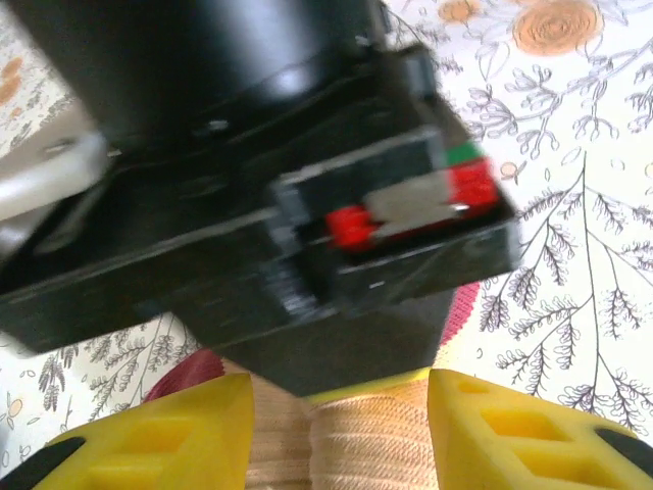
Q1. Which is nearest the camera out of point x=536, y=200 and the peach roll near x=378, y=444?
A1. the peach roll near x=378, y=444

Q2. What depth would a depth sensor at the camera report for point x=612, y=33 in inches? Round it.
A2. 7 in

Q3. Quick one: depth of point x=154, y=464 in inches? Round it.
A3. 2 in

Q4. Point x=250, y=212 vs point x=601, y=71, which is nearer the lens?
A4. point x=250, y=212

Q5. Can you estimate how far point x=154, y=464 is from point x=536, y=200 in inches? Round it.
A5. 7 in

Q6. how far between point x=601, y=71 and the peach roll near x=378, y=444
(Unit: inches) Round it.
A6. 8 in

